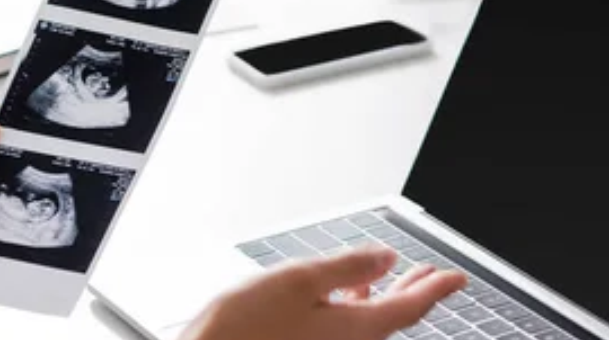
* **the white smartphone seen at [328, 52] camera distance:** 1.80 m
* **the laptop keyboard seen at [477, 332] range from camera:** 1.46 m
